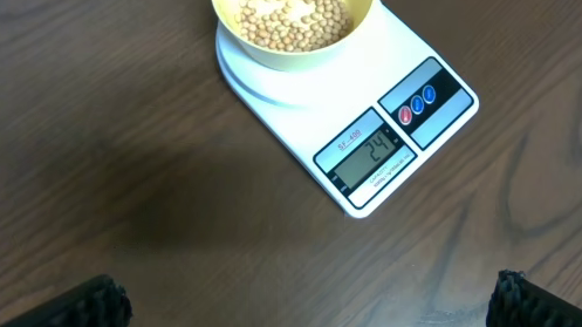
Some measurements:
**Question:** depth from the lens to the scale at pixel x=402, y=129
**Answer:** About 30.6 cm from the camera.

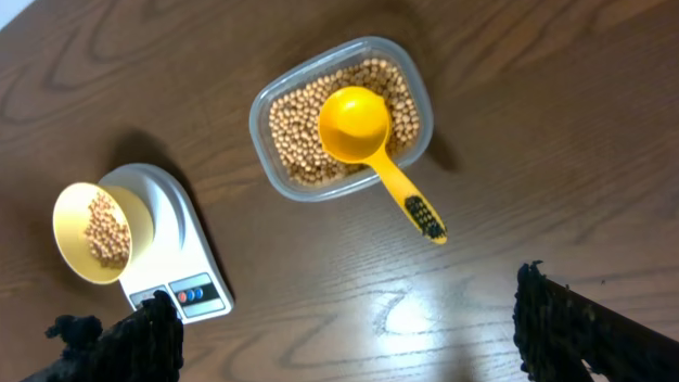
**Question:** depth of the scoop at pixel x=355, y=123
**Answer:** About 31.4 cm from the camera.

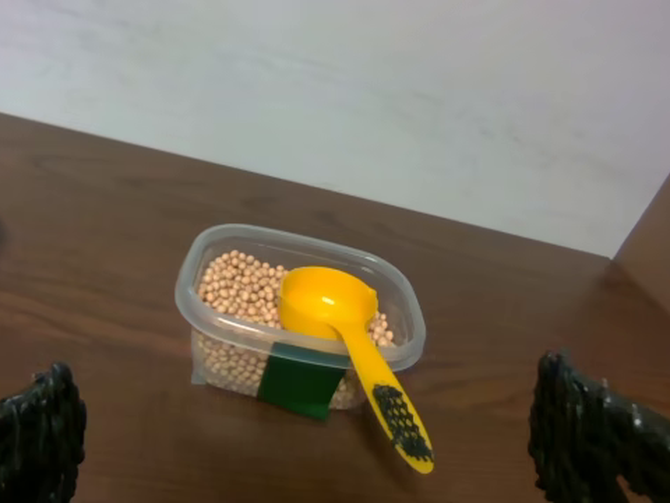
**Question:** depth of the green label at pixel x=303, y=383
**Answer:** About 27.6 cm from the camera.

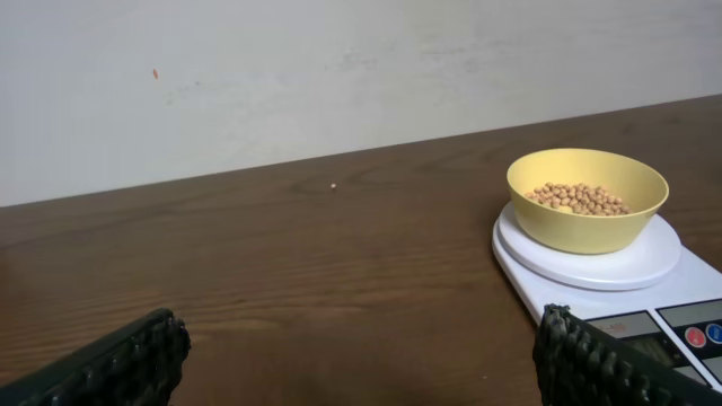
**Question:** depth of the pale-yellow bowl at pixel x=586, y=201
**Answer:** About 33.4 cm from the camera.

